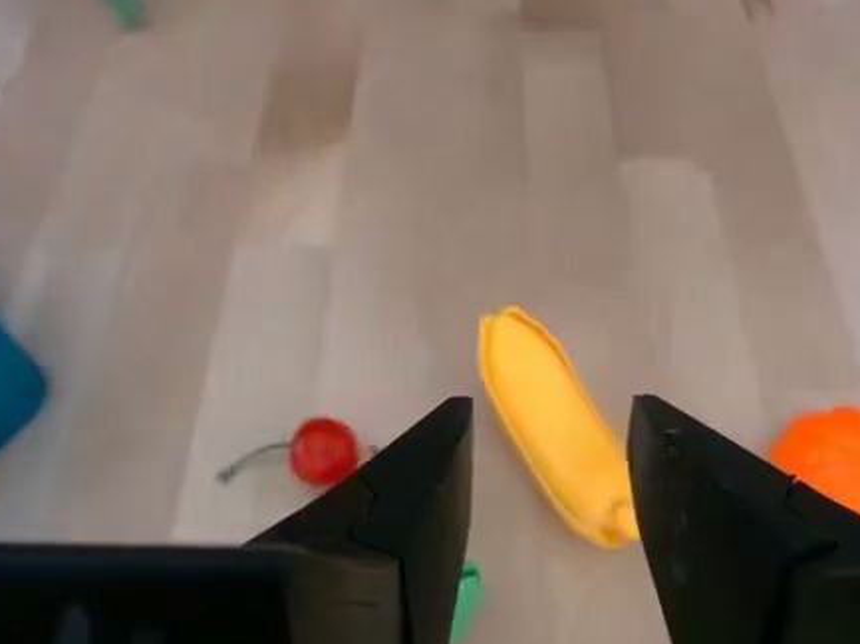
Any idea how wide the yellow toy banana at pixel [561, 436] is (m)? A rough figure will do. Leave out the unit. 0.03
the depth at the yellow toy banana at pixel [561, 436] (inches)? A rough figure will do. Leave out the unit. 9
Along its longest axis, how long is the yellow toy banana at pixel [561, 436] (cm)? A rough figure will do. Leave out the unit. 9
